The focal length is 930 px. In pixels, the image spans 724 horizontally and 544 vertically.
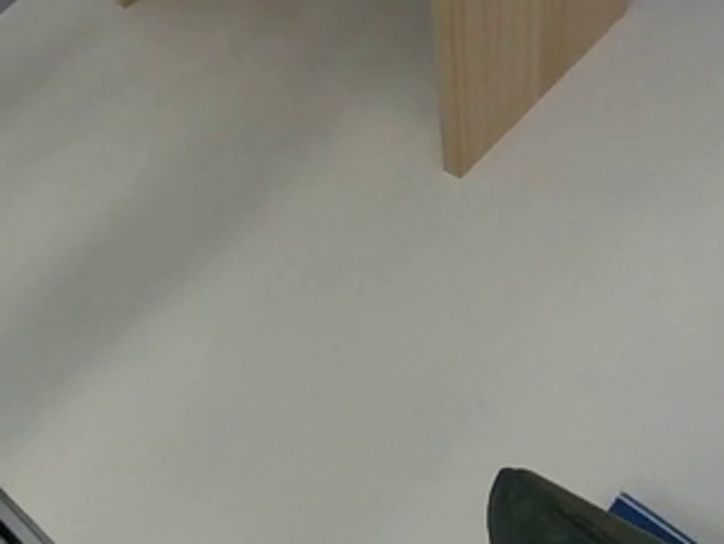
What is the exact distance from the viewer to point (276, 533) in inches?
21.16

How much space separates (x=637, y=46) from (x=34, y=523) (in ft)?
1.811

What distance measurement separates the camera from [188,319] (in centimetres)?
64.2

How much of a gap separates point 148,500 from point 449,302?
0.763 ft

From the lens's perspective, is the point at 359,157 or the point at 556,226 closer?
the point at 556,226

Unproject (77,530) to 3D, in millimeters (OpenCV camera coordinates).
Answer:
(-177, 161, 553)

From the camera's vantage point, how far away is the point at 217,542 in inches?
21.18

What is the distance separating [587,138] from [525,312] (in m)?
0.152

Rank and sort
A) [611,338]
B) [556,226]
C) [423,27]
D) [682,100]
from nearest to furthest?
[611,338] < [556,226] < [682,100] < [423,27]

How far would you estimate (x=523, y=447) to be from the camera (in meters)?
0.553

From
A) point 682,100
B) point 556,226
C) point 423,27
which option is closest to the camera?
point 556,226

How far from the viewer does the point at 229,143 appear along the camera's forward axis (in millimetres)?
741

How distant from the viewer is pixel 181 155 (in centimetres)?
74.2

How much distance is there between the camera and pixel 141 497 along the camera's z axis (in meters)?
0.562

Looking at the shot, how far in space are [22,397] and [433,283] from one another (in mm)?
293

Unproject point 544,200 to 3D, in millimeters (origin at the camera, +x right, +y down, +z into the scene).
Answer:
(122, -47, 664)

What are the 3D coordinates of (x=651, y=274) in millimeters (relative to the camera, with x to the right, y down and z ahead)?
(180, 3, 617)

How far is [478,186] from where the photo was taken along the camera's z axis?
2.230ft

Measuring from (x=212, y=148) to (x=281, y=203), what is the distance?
0.088 metres

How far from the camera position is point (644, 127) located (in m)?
0.691

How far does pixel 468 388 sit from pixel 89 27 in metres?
0.519

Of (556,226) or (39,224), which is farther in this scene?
(39,224)

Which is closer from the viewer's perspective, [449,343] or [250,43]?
[449,343]
